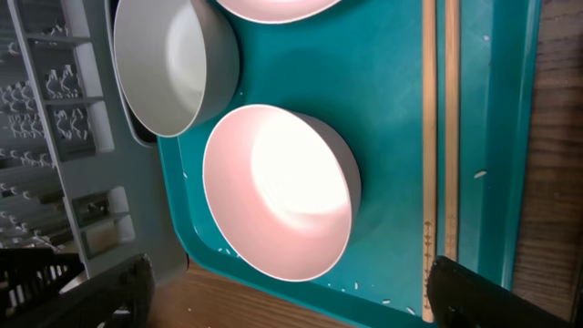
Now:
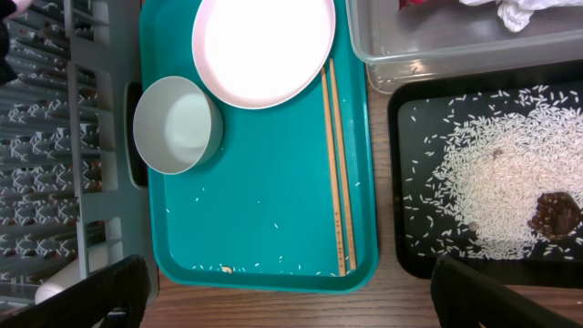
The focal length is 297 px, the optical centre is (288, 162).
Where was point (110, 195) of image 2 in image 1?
[106, 159]
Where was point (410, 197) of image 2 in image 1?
out of view
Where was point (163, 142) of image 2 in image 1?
[165, 83]
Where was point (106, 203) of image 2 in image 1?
[100, 171]
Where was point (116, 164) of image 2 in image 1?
[107, 117]
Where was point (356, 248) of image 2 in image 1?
hidden
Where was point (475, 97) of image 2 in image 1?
out of view
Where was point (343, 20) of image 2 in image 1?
out of view
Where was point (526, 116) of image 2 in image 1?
out of view
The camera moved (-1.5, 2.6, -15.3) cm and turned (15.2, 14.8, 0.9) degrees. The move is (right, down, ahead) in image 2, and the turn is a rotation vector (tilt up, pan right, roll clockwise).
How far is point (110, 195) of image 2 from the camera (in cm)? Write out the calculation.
Same point in image 1: (106, 159)
Lens distortion: small
With the camera's turn undone = (106, 159) rotated by (-15.2, -14.8, -0.9) degrees = (-34, 254)
Disparity in x = -34 - 110 = -144 px
Pixels from centre = -34 - 288 = -322 px
Depth = (focal length × move right - pixels from centre × move ahead) / disparity = (297 × (-1.5) - (-322) × (-15.3)) / (-144) = (-445.5 - 4926.6) / (-144) = -5372.1 / (-144) = 37.3 cm
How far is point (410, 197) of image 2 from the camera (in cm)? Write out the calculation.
Same point in image 1: out of view, so can't triangulate
Depth by eye ≈ 31.2 cm
